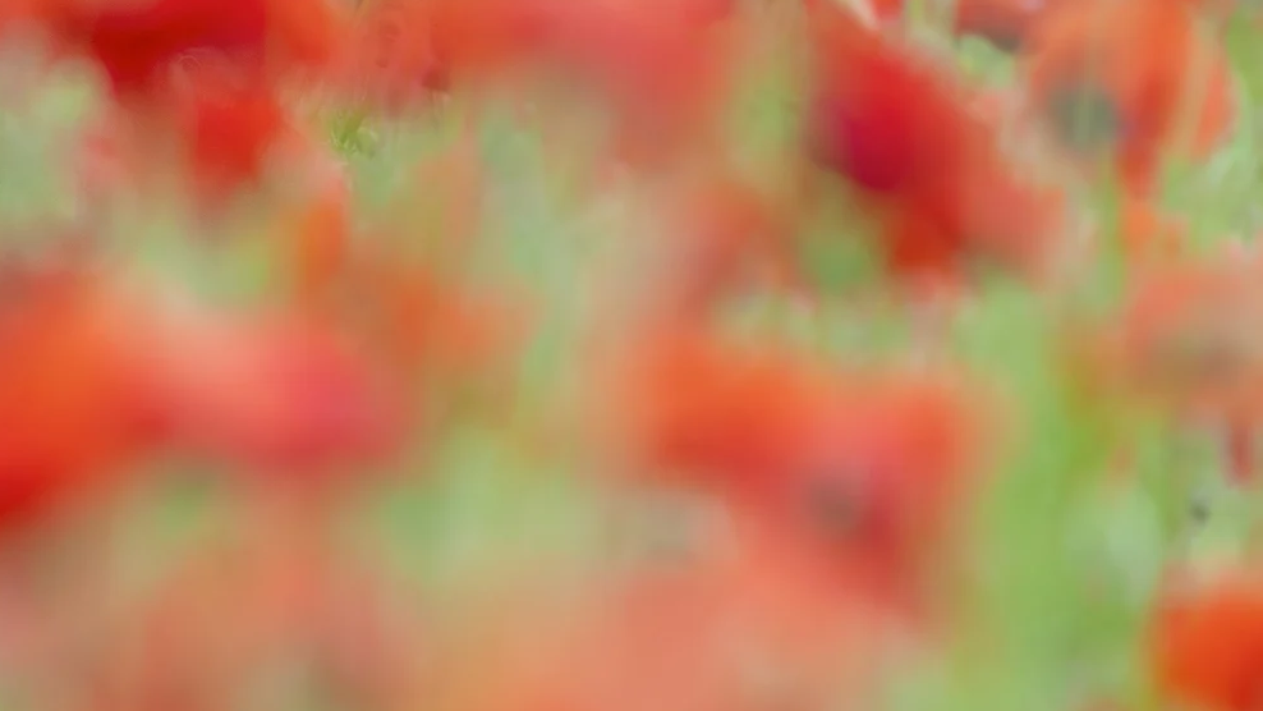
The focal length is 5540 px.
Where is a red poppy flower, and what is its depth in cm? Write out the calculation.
Position in the image: (917, 154)
Opposite edges: (812, 37), (1025, 267)
Span in pixels = √((1025 − 812)² + (267 − 37)²) = 313 px
True span ≈ 8.7 cm
Distance from the camera = focal length × true span / span in pixels = 5540 × 8.7 / 313 = 154.0 cm
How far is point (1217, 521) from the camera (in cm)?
175.1
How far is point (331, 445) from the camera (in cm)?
133.6
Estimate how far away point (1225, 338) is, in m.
1.513
